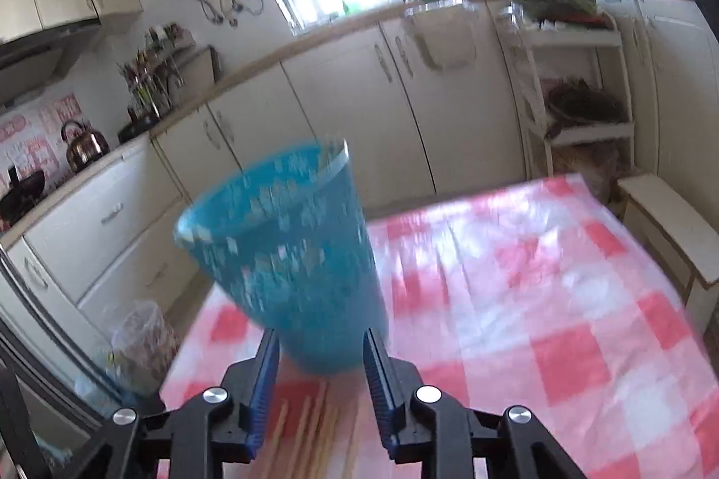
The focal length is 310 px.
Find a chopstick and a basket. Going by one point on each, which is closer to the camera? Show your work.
Chopstick: at (283, 411), depth ≈ 23.3 cm
Basket: at (280, 236), depth ≈ 16.0 cm
Comparison: 16.0 < 23.3
Answer: basket
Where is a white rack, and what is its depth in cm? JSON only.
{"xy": [524, 41], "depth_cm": 47.5}
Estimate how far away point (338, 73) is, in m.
0.892
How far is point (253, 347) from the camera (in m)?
0.311
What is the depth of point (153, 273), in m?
1.189
